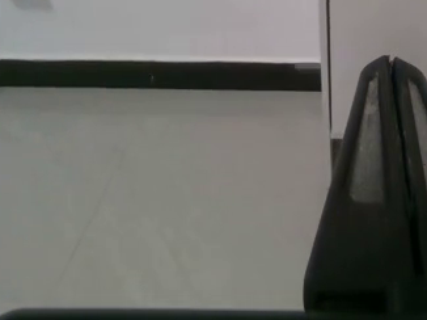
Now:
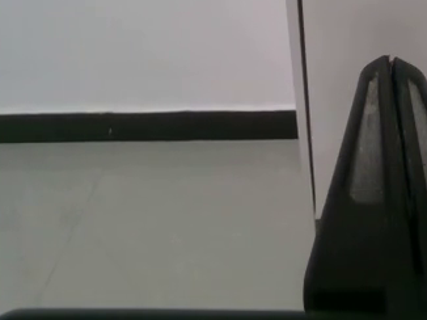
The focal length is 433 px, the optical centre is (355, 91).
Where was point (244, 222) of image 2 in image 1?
[269, 153]
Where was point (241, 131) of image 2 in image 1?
[266, 81]
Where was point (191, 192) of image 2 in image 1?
[223, 129]
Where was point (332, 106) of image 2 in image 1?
[351, 26]
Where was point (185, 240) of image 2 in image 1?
[219, 165]
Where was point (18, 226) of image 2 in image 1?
[78, 151]
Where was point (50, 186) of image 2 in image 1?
[102, 122]
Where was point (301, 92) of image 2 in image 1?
[329, 11]
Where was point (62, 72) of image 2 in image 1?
[115, 22]
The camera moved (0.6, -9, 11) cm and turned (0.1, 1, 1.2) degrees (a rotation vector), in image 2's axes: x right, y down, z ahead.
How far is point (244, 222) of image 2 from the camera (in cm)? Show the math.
Same point in image 1: (269, 153)
Lens distortion: small
Without the rotation = (269, 153) rotated by (-0.1, -1, -1.2) degrees = (262, 156)
Shift in y = 156 − 222 = -66 px
Pixels from centre = 156 − 91 = 65 px
Depth = (focal length × move down − pixels from centre × move ahead) / shift = (433 × (-9) − 65 × 11) / (-66) = (-3897 − 715) / (-66) = -4612 / (-66) = 69.9 cm
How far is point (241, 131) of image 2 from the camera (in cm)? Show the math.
Same point in image 1: (266, 81)
Lens distortion: small
Without the rotation = (266, 81) rotated by (-0.1, -1, -1.2) degrees = (258, 84)
Shift in y = 84 − 131 = -47 px
Pixels from centre = 84 − 91 = -7 px
Depth = (focal length × move down − pixels from centre × move ahead) / shift = (433 × (-9) − (-7) × 11) / (-47) = (-3897 − (-77)) / (-47) = -3820 / (-47) = 81.3 cm
